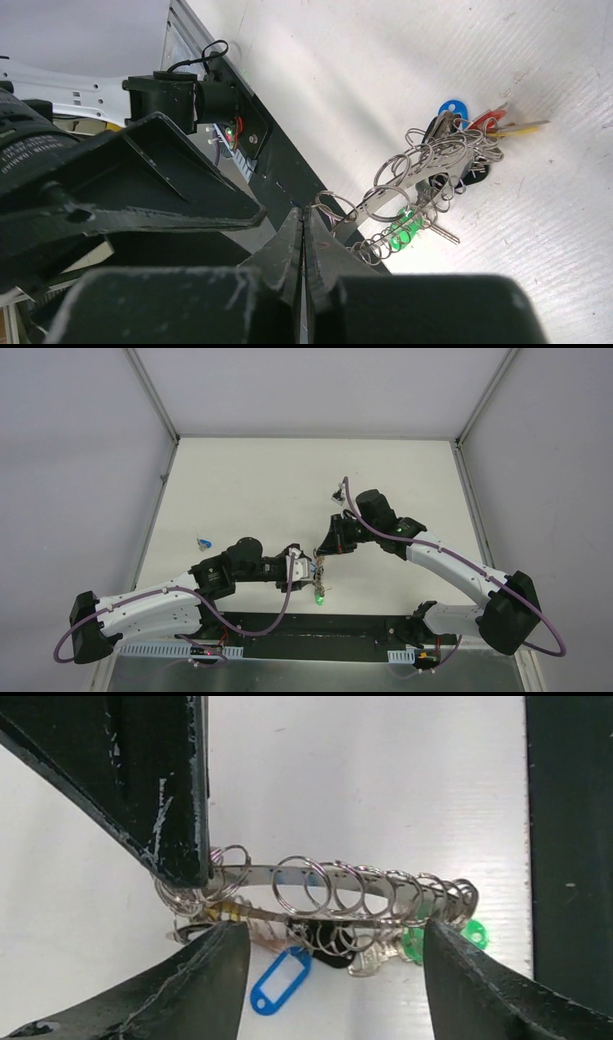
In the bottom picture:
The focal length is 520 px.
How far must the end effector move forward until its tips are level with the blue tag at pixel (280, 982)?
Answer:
6.6 cm
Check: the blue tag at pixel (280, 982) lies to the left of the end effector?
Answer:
yes
